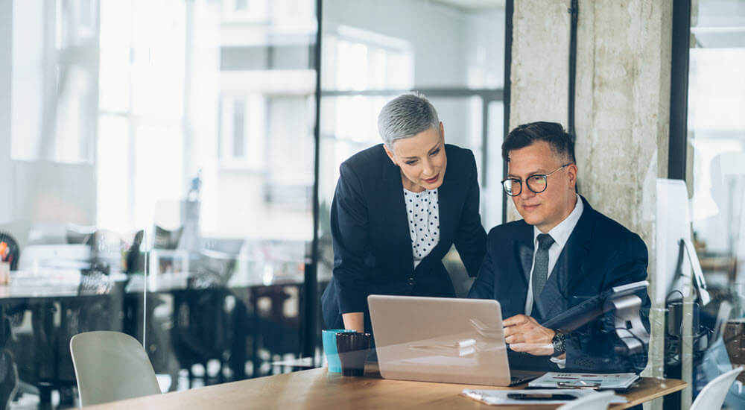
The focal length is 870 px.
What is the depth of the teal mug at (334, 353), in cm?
317.0
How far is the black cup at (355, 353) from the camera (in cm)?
312.7
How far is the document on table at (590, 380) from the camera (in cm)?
297.9
